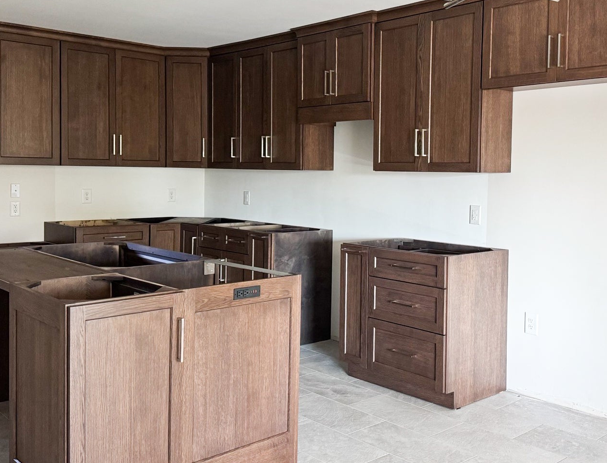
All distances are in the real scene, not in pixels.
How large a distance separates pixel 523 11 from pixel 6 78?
352 cm

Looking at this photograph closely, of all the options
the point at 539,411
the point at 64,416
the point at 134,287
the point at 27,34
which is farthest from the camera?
the point at 27,34

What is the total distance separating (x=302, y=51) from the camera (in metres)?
4.86

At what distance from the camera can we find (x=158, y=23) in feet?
15.6

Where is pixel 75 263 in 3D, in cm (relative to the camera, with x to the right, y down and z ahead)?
(-108, 15, 314)

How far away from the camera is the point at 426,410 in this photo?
3.74 metres

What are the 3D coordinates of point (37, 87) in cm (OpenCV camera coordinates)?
(-198, -107, 497)

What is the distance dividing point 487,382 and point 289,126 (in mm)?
2359

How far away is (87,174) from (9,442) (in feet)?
10.7

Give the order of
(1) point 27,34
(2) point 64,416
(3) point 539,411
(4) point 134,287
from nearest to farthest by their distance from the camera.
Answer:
(2) point 64,416
(4) point 134,287
(3) point 539,411
(1) point 27,34

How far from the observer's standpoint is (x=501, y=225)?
162 inches

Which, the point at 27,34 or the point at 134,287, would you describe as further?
the point at 27,34

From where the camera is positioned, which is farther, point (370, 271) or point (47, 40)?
point (47, 40)

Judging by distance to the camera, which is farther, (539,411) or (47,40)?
(47,40)

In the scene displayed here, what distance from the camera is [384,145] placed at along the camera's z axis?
4.36 m

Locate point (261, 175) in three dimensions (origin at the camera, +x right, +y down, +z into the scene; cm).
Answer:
(-37, -49, 583)

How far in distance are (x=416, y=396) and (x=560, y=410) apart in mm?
797

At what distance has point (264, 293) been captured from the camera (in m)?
2.80

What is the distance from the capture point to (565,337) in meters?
3.82

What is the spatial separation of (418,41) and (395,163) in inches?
29.6

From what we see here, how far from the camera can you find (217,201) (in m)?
6.30

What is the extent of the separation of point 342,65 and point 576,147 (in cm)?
163

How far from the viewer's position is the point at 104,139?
5.36 m
